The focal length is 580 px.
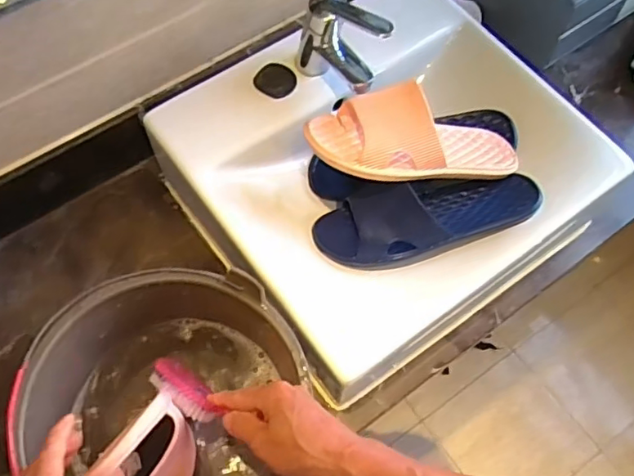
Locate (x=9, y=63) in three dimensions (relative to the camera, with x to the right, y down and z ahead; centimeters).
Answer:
(-33.3, -18.7, 64.1)

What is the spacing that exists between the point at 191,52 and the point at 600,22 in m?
0.587

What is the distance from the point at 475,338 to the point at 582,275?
3.085ft

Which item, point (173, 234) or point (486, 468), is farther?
point (486, 468)

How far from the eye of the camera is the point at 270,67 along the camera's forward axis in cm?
76.0

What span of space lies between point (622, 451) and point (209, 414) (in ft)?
3.673

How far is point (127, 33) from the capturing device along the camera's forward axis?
0.716 meters

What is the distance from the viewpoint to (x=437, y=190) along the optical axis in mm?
734

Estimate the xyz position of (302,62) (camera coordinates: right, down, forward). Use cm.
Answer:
(-1.8, -21.5, 73.6)

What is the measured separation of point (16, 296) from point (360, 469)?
571 mm

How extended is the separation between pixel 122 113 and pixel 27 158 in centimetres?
13.8

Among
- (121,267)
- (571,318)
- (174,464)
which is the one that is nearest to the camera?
(174,464)

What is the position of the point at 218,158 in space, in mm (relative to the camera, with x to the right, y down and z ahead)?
(-119, -95, 709)

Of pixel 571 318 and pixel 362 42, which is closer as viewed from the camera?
pixel 362 42

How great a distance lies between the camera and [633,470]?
1.261 m

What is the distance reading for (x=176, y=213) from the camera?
831 millimetres

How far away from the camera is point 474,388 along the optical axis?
138.7cm

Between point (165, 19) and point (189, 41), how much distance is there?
0.046 meters

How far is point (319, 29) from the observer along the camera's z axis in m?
0.682

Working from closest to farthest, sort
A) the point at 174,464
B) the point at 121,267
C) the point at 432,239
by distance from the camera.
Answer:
the point at 174,464 < the point at 432,239 < the point at 121,267

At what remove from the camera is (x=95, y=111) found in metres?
0.767

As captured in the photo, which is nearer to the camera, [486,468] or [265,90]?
[265,90]

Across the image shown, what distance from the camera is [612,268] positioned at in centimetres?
151.2
